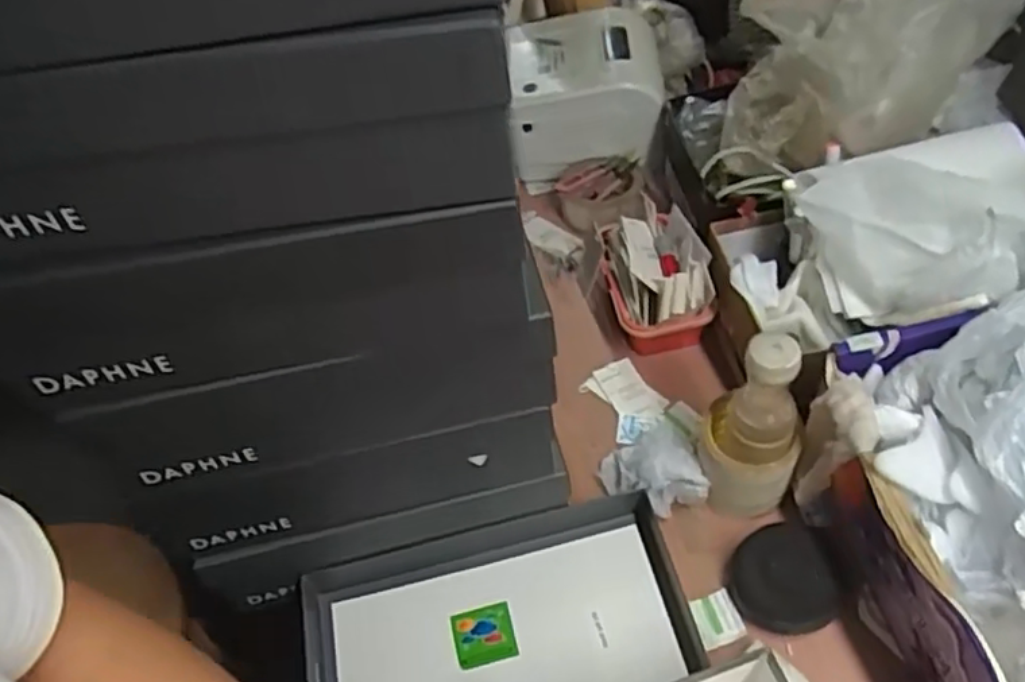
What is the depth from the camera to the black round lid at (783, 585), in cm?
66.1
